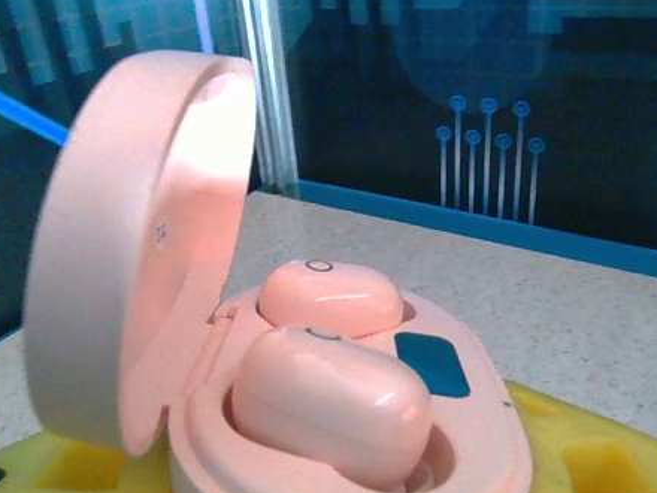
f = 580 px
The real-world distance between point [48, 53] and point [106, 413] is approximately 23.5 inches.
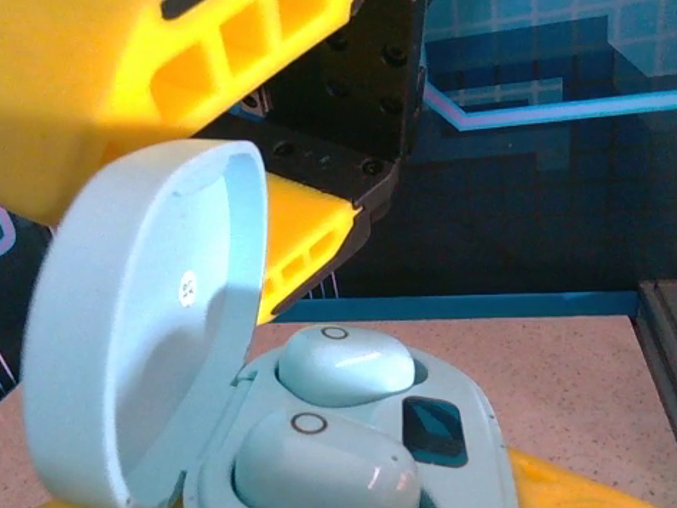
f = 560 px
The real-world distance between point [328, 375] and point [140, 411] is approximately 1.0 inches.
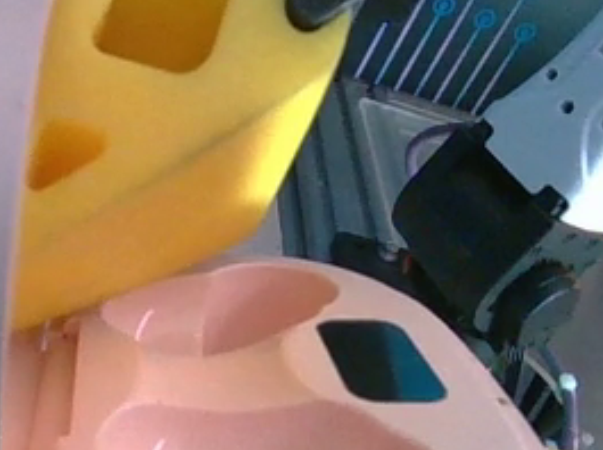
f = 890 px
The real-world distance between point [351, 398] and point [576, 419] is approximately 19.8 inches.
